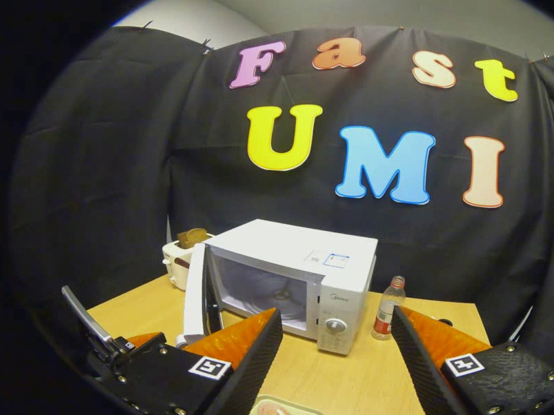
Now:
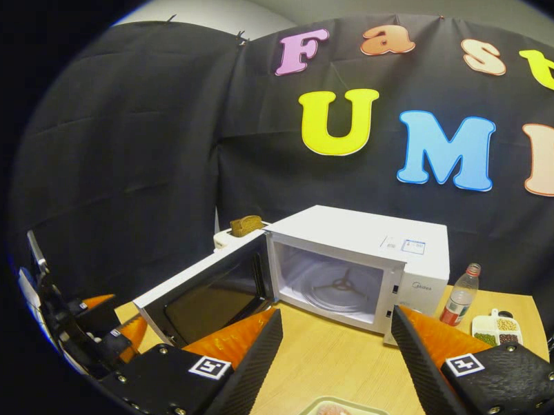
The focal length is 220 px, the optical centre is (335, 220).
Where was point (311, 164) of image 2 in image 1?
[257, 178]
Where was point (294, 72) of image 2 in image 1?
[246, 86]
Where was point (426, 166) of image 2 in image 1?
[363, 181]
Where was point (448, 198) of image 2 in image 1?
[385, 211]
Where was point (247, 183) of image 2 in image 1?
[196, 195]
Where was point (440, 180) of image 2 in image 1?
[377, 195]
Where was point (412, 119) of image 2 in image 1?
[352, 135]
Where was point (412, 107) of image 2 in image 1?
[354, 122]
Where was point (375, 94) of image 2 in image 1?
[319, 109]
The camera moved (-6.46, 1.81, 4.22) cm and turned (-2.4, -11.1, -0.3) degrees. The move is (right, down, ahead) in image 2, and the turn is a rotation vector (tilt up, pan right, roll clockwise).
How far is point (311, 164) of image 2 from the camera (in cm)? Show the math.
Same point in image 1: (257, 178)
Lens distortion: too large to triangulate
Depth by eye ≈ 85.8 cm
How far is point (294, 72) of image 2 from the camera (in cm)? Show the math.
Same point in image 1: (246, 86)
Lens distortion: too large to triangulate
Depth by eye ≈ 78.1 cm
